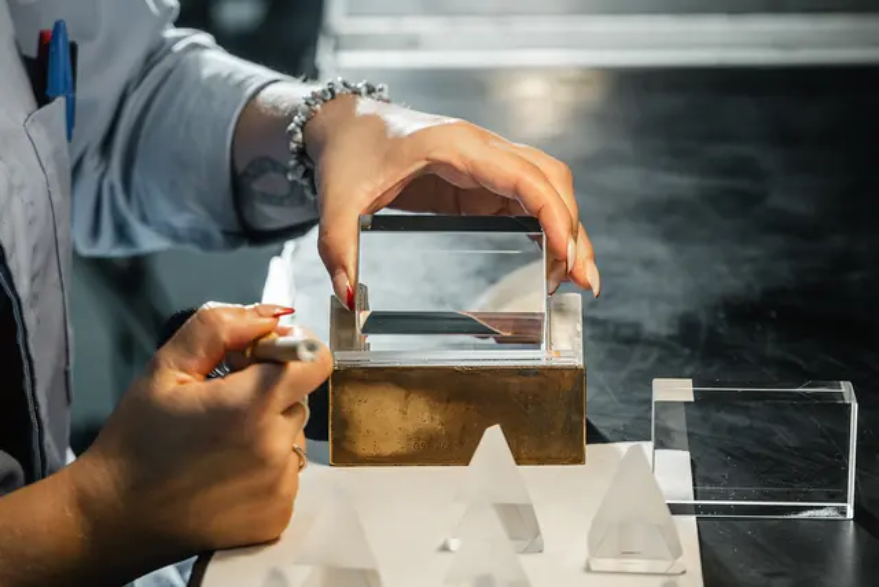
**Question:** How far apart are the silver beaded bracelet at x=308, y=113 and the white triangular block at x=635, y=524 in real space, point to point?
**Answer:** 13 inches

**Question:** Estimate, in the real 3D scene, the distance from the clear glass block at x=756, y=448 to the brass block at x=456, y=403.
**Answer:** 5 inches

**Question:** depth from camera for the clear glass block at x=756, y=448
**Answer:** 32 inches

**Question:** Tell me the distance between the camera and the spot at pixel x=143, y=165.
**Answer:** 44 inches

